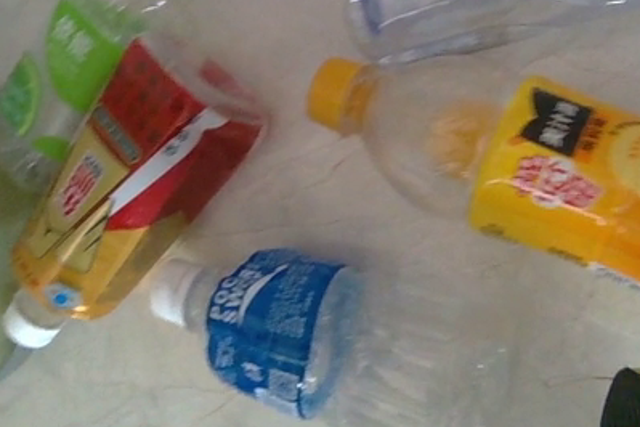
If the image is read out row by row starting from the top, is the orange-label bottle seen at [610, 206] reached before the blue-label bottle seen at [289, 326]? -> Yes.
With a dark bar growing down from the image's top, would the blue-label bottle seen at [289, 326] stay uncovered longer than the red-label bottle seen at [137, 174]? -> Yes.
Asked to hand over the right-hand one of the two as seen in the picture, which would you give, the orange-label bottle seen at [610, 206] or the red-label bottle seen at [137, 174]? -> The orange-label bottle.
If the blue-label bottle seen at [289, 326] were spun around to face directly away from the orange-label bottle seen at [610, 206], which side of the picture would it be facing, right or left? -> Left.
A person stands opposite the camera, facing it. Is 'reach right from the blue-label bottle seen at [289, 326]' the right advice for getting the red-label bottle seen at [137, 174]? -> Yes.
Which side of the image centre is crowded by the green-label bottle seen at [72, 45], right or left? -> Left.
